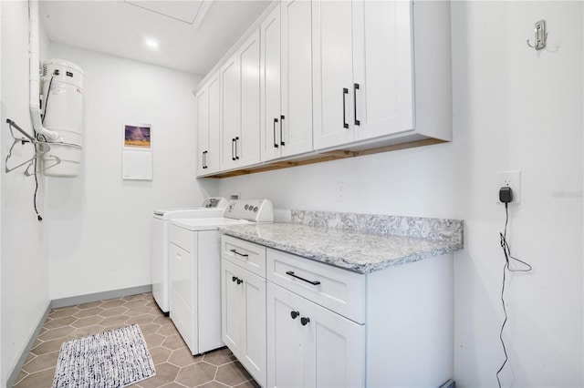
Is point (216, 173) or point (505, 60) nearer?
point (505, 60)

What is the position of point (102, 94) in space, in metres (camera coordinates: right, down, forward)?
(-1.94, -1.02, 2.96)

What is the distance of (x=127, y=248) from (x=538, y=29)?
3.54 m

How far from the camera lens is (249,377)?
167cm

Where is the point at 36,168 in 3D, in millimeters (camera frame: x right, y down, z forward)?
(-1909, -187, 2156)

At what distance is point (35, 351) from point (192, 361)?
113 cm

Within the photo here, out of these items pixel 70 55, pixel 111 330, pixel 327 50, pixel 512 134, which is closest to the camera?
pixel 512 134

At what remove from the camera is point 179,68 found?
3338 mm

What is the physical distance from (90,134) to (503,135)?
3.39 meters

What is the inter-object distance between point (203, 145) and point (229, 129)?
0.78m

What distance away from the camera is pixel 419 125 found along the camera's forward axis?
1.15 meters

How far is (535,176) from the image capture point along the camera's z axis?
1.08 m

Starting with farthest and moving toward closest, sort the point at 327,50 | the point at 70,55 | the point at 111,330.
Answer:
the point at 70,55 → the point at 111,330 → the point at 327,50

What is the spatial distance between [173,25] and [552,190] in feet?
9.19

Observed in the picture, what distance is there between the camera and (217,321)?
6.29 ft

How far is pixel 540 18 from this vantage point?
107cm

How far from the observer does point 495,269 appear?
1.19m

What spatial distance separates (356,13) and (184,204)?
279 cm

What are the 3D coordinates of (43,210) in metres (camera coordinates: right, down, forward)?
(-2.18, 0.15, 2.53)

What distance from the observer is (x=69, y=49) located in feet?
9.20

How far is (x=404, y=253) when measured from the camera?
3.39 feet

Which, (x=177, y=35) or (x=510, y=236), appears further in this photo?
(x=177, y=35)

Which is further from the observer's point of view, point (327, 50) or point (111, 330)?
point (111, 330)
